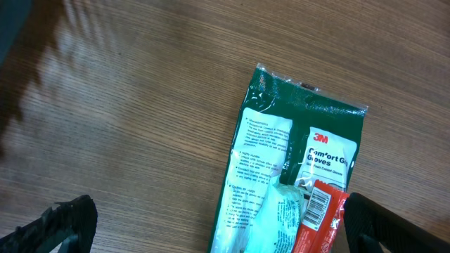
With a gradient filter shading the upper part of the frame, which of the green packet at pixel <297, 138> or the red tube-like pack receives heavier shading? Answer in JSON.
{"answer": "the green packet"}
Which way should the red tube-like pack be pushed to move it toward the middle of the photo, left or right? Answer in JSON.
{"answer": "left"}
If this photo were flipped upside down, would the green packet at pixel <297, 138> appear below the red tube-like pack? Answer in JSON.
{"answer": "yes"}
To centre the red tube-like pack in view, should the wrist camera pan right or left? Answer in JSON.
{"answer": "right"}
